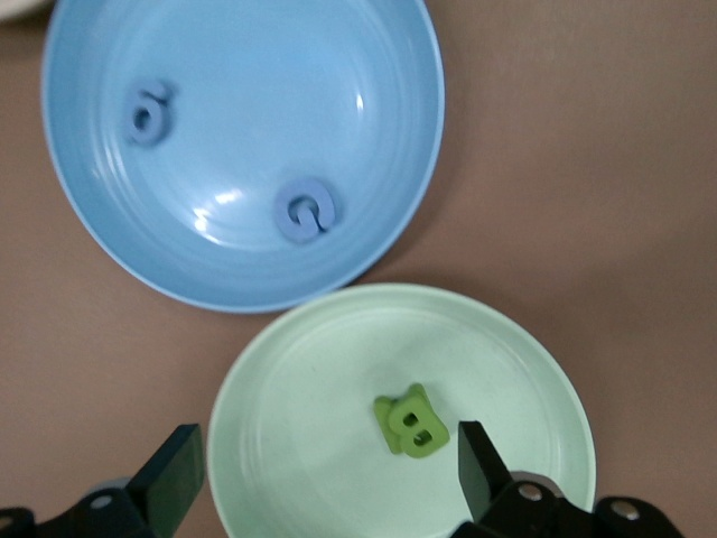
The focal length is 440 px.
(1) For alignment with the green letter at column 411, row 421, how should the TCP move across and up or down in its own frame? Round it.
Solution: The gripper should go 0.04 m right and 0.03 m down.
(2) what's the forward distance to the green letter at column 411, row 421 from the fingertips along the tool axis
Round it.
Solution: About 0.06 m.
